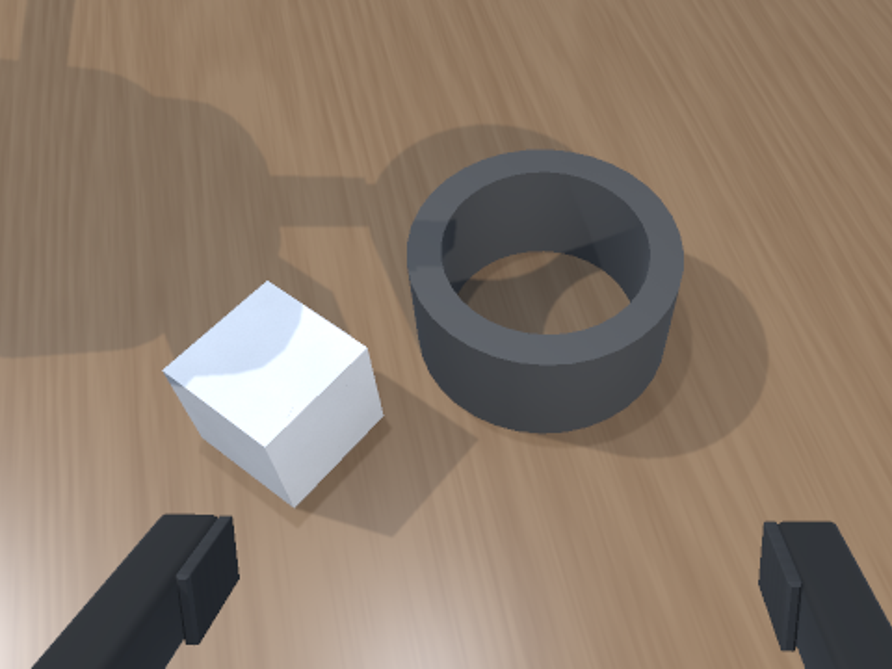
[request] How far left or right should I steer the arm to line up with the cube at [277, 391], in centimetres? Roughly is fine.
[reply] left: 8 cm
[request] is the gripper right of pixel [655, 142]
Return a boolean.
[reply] false
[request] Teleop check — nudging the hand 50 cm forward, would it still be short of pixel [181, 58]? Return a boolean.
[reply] false
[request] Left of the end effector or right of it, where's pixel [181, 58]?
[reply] left
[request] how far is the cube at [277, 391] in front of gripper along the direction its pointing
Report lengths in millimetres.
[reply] roughly 155 mm
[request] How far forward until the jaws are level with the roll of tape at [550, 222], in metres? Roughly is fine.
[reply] roughly 0.25 m
